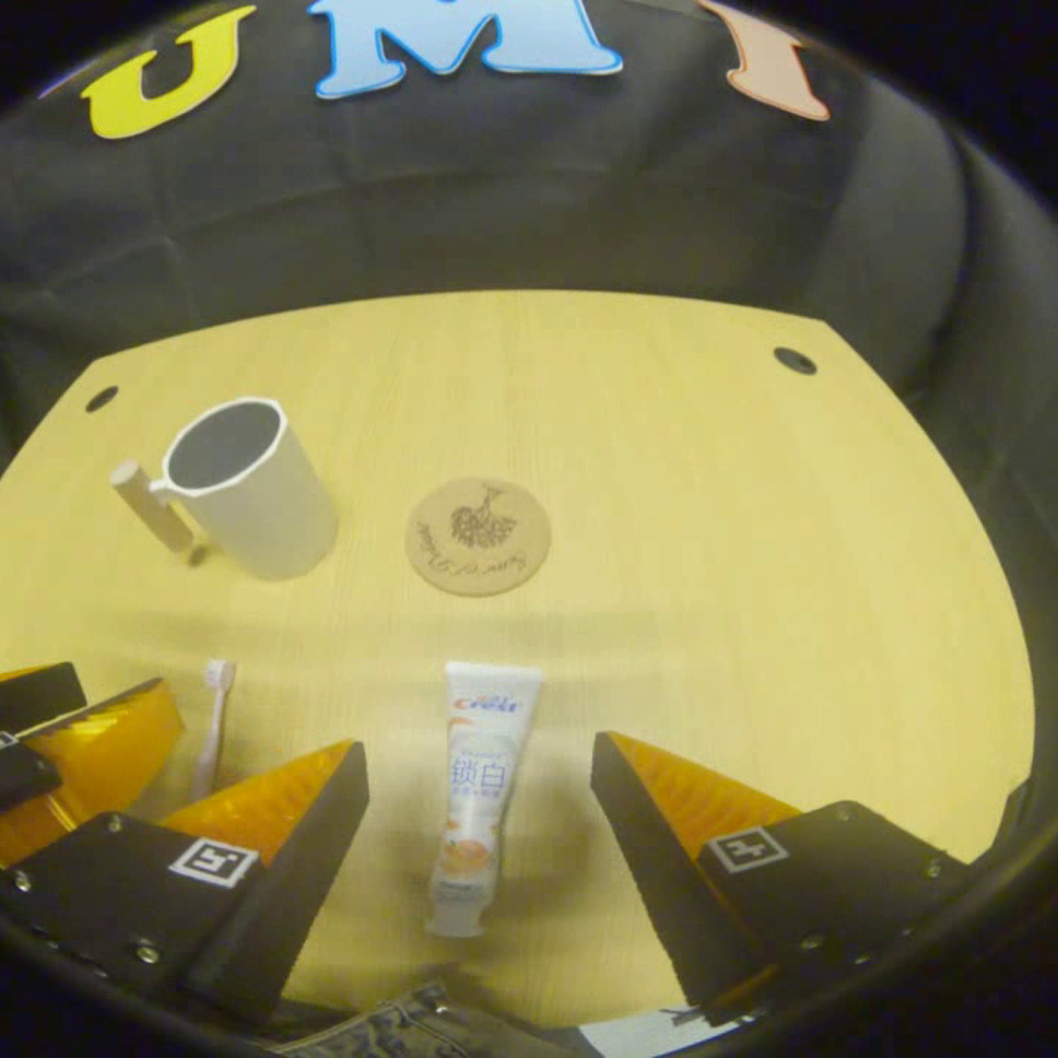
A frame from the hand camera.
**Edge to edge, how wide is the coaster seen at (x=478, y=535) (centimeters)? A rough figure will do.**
The coaster seen at (x=478, y=535): about 9cm.

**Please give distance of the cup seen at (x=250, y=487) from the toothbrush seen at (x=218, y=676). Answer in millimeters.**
Looks like 128mm.

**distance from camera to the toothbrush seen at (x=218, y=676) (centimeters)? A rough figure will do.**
Roughly 24cm from the viewpoint.

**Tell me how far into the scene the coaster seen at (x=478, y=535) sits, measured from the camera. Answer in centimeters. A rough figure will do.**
29cm, roughly.

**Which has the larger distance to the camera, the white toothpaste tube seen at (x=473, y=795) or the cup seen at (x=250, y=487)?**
The cup is deeper.

